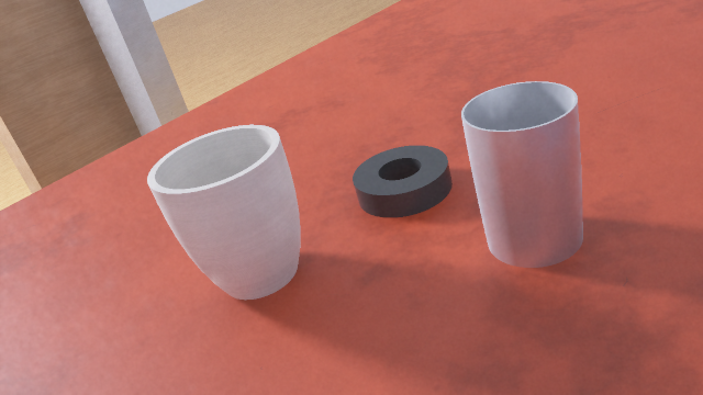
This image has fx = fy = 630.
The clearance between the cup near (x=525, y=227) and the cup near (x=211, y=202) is 10.7 cm.
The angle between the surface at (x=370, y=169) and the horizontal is 0 degrees.
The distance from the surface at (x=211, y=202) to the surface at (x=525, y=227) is 17.3 cm.
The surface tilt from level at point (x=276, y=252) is 78 degrees.
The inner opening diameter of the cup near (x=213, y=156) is 7.3 cm.
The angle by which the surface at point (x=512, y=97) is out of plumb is 0 degrees.
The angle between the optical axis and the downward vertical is 61 degrees.
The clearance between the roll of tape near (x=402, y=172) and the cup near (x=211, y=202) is 5.4 cm.
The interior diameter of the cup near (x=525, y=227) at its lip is 5.8 cm.
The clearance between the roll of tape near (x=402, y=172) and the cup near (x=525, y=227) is 5.2 cm.
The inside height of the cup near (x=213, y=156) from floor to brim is 8.9 cm.
